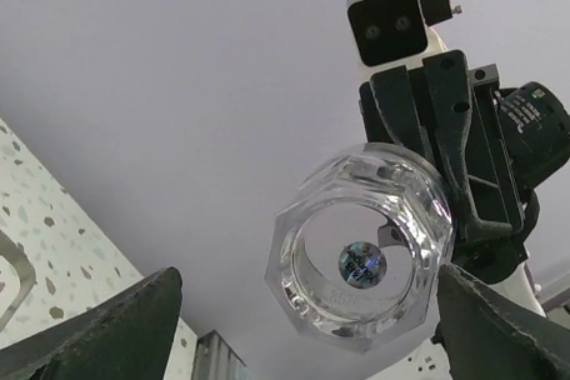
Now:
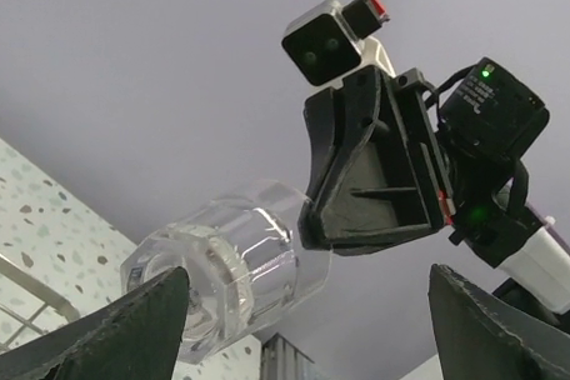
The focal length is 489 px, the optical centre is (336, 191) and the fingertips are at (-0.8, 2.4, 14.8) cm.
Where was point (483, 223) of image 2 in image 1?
[485, 244]
